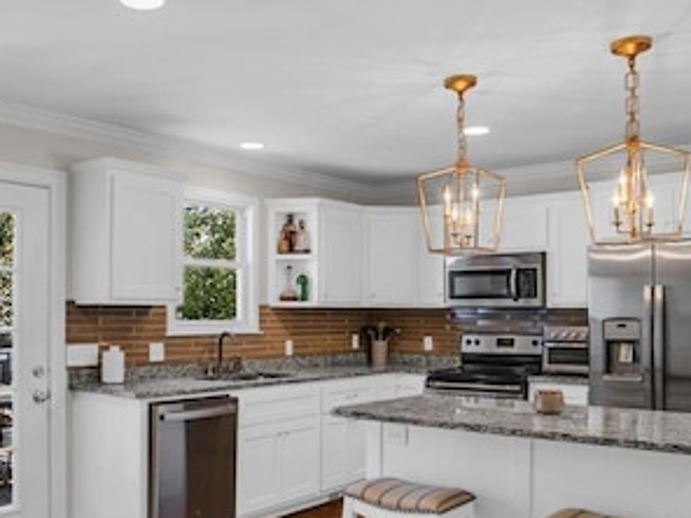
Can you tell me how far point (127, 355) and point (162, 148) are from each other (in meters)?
1.31

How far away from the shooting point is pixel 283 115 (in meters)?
4.37

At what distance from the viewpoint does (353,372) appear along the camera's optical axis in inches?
222

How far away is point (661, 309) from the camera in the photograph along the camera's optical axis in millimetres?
4775

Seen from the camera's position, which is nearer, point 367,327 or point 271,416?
point 271,416

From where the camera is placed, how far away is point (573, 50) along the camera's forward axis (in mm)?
3445

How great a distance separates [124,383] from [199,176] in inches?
59.9

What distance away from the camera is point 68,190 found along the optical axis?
14.0 feet

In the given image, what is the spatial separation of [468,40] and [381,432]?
1.72m

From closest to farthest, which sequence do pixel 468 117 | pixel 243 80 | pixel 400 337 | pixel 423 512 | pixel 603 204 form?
pixel 423 512 < pixel 243 80 < pixel 468 117 < pixel 603 204 < pixel 400 337

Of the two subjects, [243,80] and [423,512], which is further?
[243,80]

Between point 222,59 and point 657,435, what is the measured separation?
2.25 metres

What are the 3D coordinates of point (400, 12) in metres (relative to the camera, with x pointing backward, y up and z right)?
(-2.97, 0.89, 0.18)

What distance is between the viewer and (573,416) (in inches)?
130

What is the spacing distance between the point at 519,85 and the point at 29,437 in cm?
308

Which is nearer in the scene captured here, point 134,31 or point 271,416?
point 134,31

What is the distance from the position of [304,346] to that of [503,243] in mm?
1657

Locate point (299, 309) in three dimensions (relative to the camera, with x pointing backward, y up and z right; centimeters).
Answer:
(-606, -39, -37)

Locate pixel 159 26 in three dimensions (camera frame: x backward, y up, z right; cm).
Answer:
(-300, 89, -72)

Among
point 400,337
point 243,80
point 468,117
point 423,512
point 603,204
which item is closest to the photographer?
point 423,512

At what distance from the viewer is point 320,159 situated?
5.60 m

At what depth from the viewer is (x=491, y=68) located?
3.67 meters

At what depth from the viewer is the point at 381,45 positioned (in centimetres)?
331
